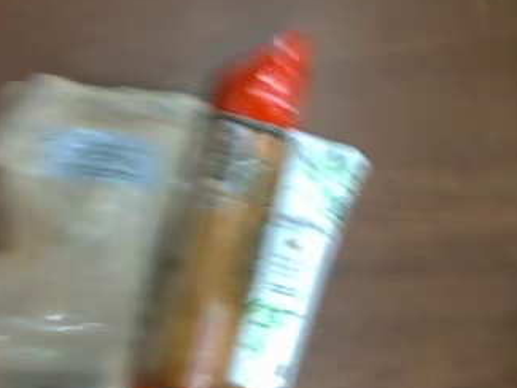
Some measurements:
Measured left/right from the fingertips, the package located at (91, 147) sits 105 mm left.
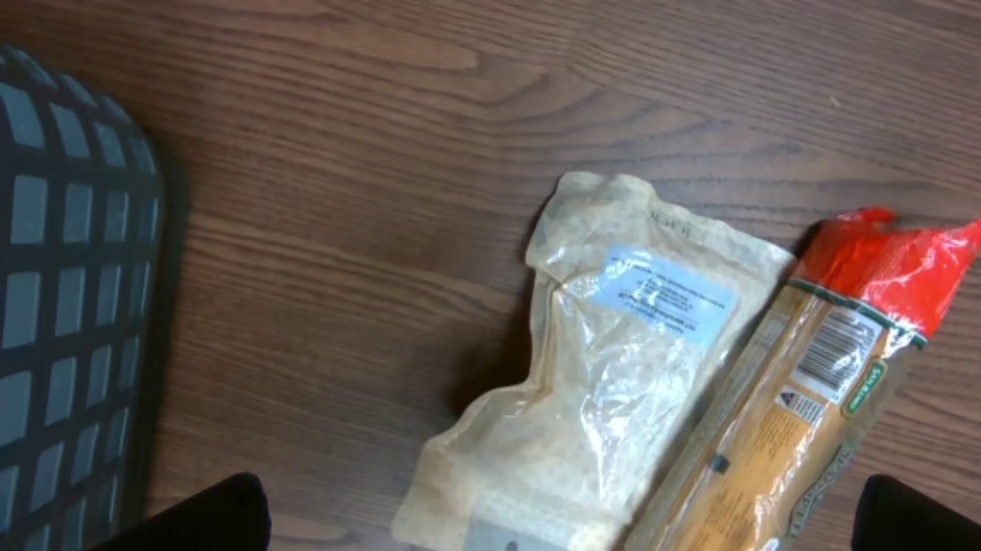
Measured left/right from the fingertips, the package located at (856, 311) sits 150 mm right.
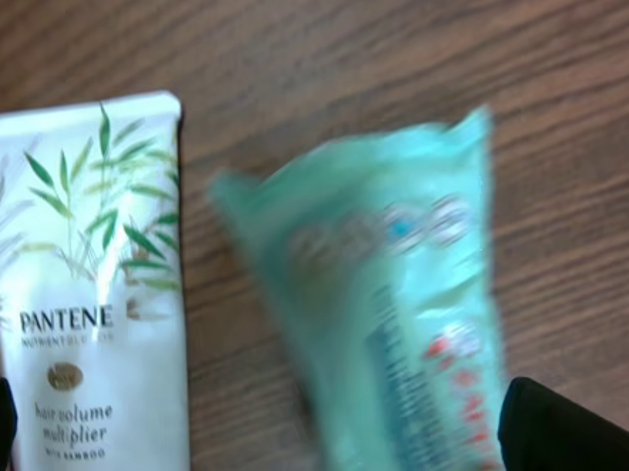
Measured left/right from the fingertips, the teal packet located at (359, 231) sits 34 mm right.
